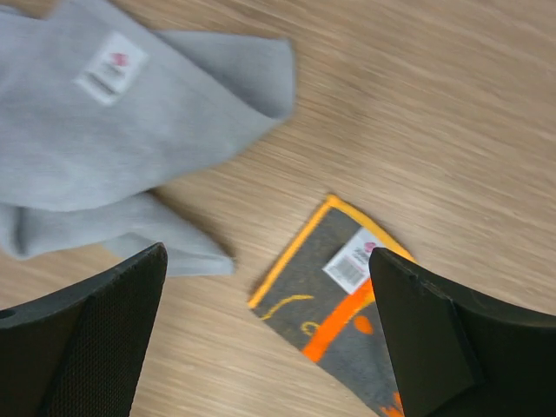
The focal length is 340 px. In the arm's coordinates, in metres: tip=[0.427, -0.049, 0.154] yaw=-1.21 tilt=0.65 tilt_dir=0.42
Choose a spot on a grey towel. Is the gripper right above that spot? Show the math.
Grey towel: at (82, 154)
Spot straight below the gripper: (280, 194)
Gap right in the image ≈ -0.145 m
Gap up in the image ≈ 0.035 m
Image right, in the arm's axes = (cos(yaw), sin(yaw)) = (cos(-1.21), sin(-1.21)) = (0.353, -0.936)
Image up, in the arm's axes = (-sin(yaw), cos(yaw)) = (0.936, 0.353)
Move = gap right * image right + gap up * image up = -0.145 * (0.353, -0.936) + 0.035 * (0.936, 0.353) = (-0.018, 0.148) m
Target = tip + move = (0.427, -0.049) + (-0.018, 0.148) = (0.409, 0.099) m
Distance to move = sqrt((-0.018)^2 + 0.148^2) = 0.149 m
Lined up (within 0.02 m)? 0.149 >= 0.02, so no
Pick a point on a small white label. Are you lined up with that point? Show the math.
Small white label: at (107, 77)
Spot straight below the gripper: (280, 194)
Gap right in the image ≈ -0.133 m
Gap up in the image ≈ 0.091 m
Image right, in the arm's axes = (cos(yaw), sin(yaw)) = (cos(-1.21), sin(-1.21)) = (0.353, -0.936)
Image up, in the arm's axes = (-sin(yaw), cos(yaw)) = (0.936, 0.353)
Move = gap right * image right + gap up * image up = -0.133 * (0.353, -0.936) + 0.091 * (0.936, 0.353) = (0.038, 0.157) m
Target = tip + move = (0.427, -0.049) + (0.038, 0.157) = (0.465, 0.108) m
Distance to move = sqrt(0.038^2 + 0.157^2) = 0.162 m
Lined up (within 0.02 m)? 0.162 >= 0.02, so no
